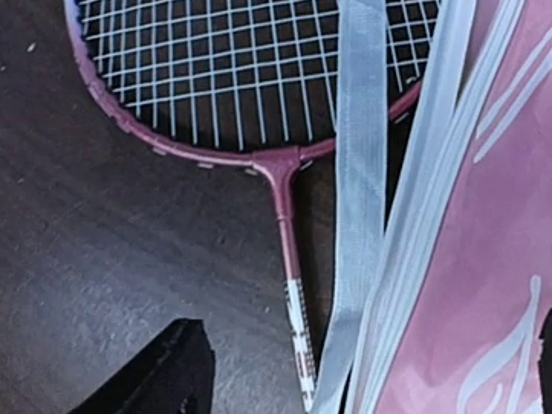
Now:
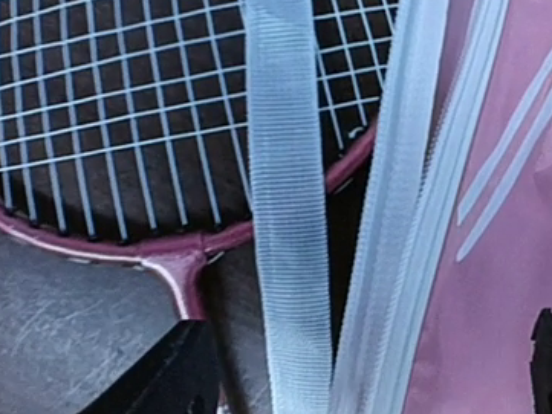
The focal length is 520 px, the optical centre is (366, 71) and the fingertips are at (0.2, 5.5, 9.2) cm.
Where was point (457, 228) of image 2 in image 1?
[476, 141]
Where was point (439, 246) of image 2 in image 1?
[463, 155]
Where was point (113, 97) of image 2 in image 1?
[242, 53]
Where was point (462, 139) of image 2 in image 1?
[483, 86]
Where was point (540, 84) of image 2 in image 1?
[543, 51]
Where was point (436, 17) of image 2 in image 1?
[469, 4]
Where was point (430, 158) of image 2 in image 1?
[459, 98]
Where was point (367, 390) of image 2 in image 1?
[403, 256]
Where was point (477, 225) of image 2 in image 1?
[490, 139]
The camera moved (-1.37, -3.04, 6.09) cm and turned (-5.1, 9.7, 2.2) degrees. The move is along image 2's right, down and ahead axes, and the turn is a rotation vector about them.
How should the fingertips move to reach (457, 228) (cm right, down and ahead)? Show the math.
Same point in image 1: (476, 141)
Lens distortion: small
With the camera's turn undone = (476, 141) rotated by (5.1, -9.7, -2.2) degrees = (387, 91)
Shift in y = 91 − 228 = -137 px
Pixels from centre = 91 − 71 = 20 px
Depth = (focal length × move down − pixels from centre × move ahead) / shift = (520 × (-3.04) − 20 × 6.09) / (-137) = (-1580.8 − 121.8) / (-137) = -1702.6 / (-137) = 12.4 cm
Right of the camera ≈ 2.3 cm
Down from the camera ≈ 3.9 cm
Offset = (right, down, depth) − fingertips = (2.3, 3.9, 12.4) − (0.2, 5.5, 9.2) = (2.1, -1.6, 3.2) cm
Between the fingers? no
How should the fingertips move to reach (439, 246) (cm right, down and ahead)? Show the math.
Same point in image 1: (463, 155)
Lens distortion: small
With the camera's turn undone = (463, 155) rotated by (5.1, -9.7, -2.2) degrees = (375, 105)
Shift in y = 105 − 246 = -141 px
Pixels from centre = 105 − 71 = 34 px
Depth = (focal length × move down − pixels from centre × move ahead) / shift = (520 × (-3.04) − 34 × 6.09) / (-141) = (-1580.8 − 207.06) / (-141) = -1787.86 / (-141) = 12.7 cm
Right of the camera ≈ 1.9 cm
Down from the camera ≈ 4.5 cm
Offset = (right, down, depth) − fingertips = (1.9, 4.5, 12.7) − (0.2, 5.5, 9.2) = (1.7, -1.0, 3.5) cm
Between the fingers? no
